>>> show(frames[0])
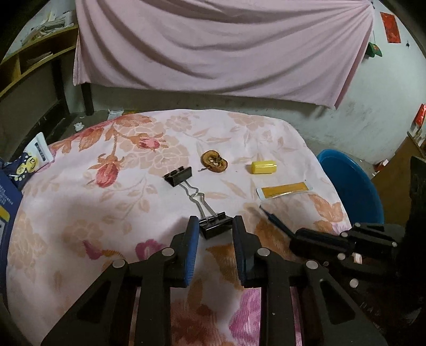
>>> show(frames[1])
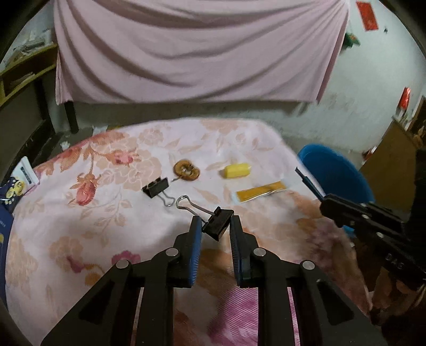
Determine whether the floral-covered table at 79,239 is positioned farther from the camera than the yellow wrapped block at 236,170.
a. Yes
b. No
b
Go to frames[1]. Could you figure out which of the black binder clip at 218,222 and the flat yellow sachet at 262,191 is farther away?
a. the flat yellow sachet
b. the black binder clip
a
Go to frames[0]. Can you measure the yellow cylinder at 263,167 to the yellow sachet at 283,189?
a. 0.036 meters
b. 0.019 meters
a
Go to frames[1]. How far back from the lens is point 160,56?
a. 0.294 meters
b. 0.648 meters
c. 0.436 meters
b
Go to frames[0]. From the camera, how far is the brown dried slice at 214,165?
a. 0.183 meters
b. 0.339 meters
a
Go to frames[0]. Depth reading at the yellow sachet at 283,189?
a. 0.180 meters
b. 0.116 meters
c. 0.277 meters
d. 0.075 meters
a
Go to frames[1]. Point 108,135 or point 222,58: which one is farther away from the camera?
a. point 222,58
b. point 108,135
a
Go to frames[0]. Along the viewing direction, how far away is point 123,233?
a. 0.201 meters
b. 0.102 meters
b
